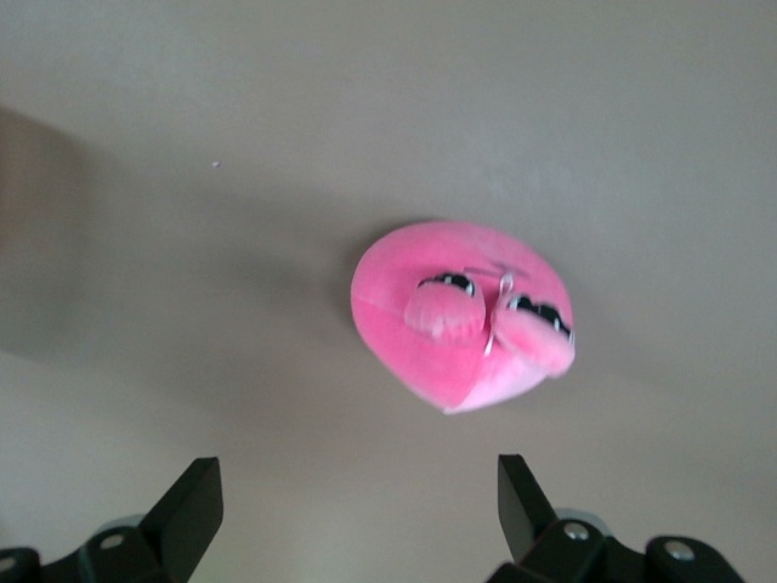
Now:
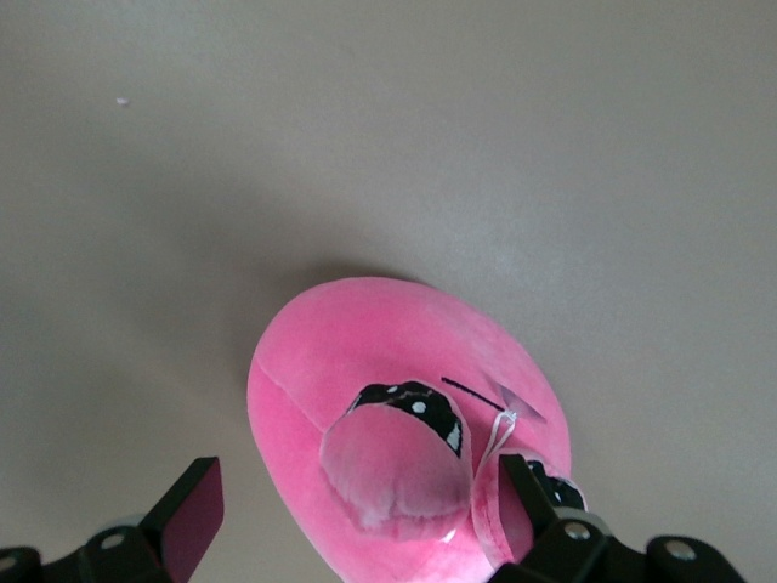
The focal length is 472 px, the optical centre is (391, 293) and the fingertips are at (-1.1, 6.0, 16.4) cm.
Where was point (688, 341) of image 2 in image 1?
[648, 205]
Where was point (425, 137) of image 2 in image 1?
[418, 122]
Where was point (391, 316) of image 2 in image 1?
[425, 243]
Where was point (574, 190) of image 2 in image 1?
[532, 123]
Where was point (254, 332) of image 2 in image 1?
[344, 286]
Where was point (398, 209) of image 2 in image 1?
[414, 176]
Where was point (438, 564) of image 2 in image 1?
[488, 369]
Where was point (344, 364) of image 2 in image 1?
[405, 278]
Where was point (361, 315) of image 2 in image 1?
[407, 248]
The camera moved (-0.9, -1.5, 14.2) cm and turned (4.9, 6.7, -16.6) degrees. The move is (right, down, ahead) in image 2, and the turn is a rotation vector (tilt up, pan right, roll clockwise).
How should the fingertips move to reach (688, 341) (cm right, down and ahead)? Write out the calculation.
Match in image 1: (648, 205)
Lens distortion: small
Corrected for the turn = (648, 205) rotated by (-4.9, -6.7, 16.6) degrees = (588, 314)
Disparity in x = 588 - 688 = -100 px
Pixels from centre = 588 - 391 = 197 px
Depth = (focal length * move right - pixels from centre * move ahead) / disparity = (472 * (-0.9) - 197 * 14.2) / (-100) = (-424.8 - 2797.4) / (-100) = -3222.2 / (-100) = 32.2 cm
Right of the camera ~ 20.6 cm
Down from the camera ~ 3.4 cm
Offset = (right, down, depth) - fingertips = (20.6, 3.4, 32.2) - (-1.1, 6.0, 16.4) = (21.7, -2.6, 15.8) cm
Would closing now pinch that exact spot? no
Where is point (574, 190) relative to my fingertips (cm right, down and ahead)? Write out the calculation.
Match in image 1: (532, 123)
Lens distortion: small
Corrected for the turn = (532, 123) rotated by (-4.9, -6.7, 16.6) degrees = (506, 208)
Disparity in x = 506 - 574 = -68 px
Pixels from centre = 506 - 391 = 115 px
Depth = (focal length * move right - pixels from centre * move ahead) / disparity = (472 * (-0.9) - 115 * 14.2) / (-68) = (-424.8 - 1633) / (-68) = -2057.8 / (-68) = 30.3 cm
Right of the camera ~ 11.9 cm
Down from the camera ~ -6.7 cm
Offset = (right, down, depth) - fingertips = (11.9, -6.7, 30.3) - (-1.1, 6.0, 16.4) = (13.0, -12.7, 13.9) cm
Would closing now pinch that exact spot? no
